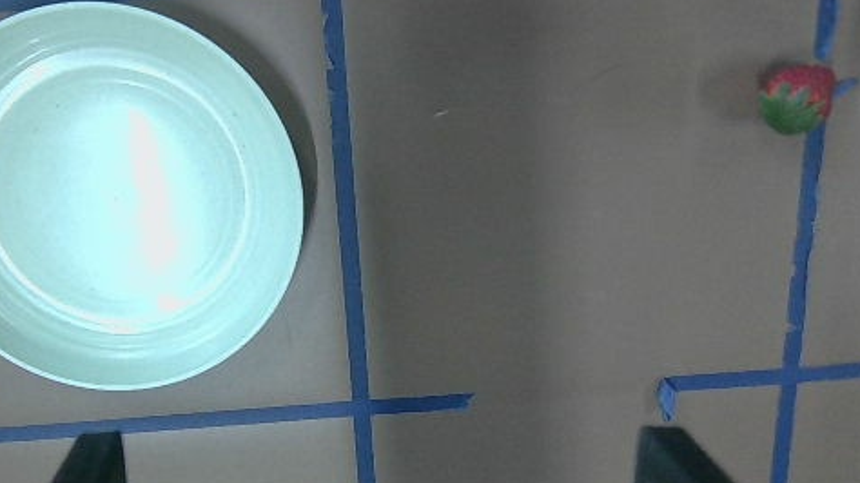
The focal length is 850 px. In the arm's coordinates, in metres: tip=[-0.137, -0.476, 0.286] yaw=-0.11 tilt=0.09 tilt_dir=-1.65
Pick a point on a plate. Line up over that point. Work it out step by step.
Plate: at (104, 191)
Going straight down, the gripper lands at: (350, 154)
Offset right in the image: about -0.127 m
Offset up in the image: about -0.016 m
Image right, in the arm's axes = (cos(yaw), sin(yaw)) = (cos(-0.11), sin(-0.11)) = (0.994, -0.110)
Image up, in the arm's axes = (-sin(yaw), cos(yaw)) = (0.110, 0.994)
Move = offset right * image right + offset up * image up = -0.127 * (0.994, -0.110) + (-0.016) * (0.110, 0.994) = (-0.128, -0.002) m
New position = tip + move = (-0.137, -0.476) + (-0.128, -0.002) = (-0.265, -0.478) m
Distance to move = sqrt((-0.128)^2 + (-0.002)^2) = 0.128 m
Lined up already (within 0.02 m)? 0.128 >= 0.02, so no
